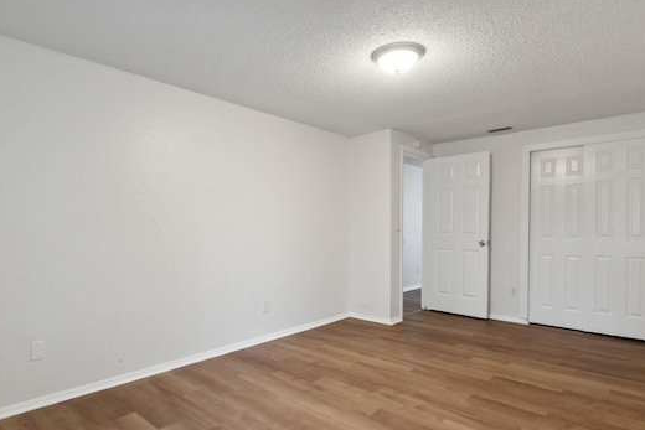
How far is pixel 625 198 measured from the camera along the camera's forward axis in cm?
402

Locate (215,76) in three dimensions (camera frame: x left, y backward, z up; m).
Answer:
(0.86, -2.84, 1.10)

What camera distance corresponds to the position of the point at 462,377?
9.44ft

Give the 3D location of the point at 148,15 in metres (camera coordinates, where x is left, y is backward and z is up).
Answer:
(0.99, -2.01, 1.13)

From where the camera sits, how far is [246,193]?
359 centimetres

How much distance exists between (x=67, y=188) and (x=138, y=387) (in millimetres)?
1514

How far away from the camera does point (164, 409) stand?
7.44 feet

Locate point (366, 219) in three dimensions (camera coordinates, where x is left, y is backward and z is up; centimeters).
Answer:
(-55, -467, -7)

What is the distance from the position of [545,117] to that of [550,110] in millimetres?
236

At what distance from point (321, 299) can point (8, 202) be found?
3188mm

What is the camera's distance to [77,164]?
2.47 meters

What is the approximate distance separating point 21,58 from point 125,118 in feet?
2.27

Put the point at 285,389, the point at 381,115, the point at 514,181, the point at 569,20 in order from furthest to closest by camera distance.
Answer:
the point at 514,181, the point at 381,115, the point at 285,389, the point at 569,20

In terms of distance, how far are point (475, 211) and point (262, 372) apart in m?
3.37

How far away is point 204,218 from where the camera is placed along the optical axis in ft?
10.6

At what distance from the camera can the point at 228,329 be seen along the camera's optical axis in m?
3.39

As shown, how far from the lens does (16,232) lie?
2.21 meters

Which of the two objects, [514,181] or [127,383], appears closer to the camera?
[127,383]

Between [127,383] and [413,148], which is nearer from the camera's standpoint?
[127,383]

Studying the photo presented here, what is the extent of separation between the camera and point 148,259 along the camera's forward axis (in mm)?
2827

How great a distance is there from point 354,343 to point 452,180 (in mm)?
2638

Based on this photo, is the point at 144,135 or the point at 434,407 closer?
the point at 434,407

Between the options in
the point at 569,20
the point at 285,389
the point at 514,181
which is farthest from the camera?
the point at 514,181
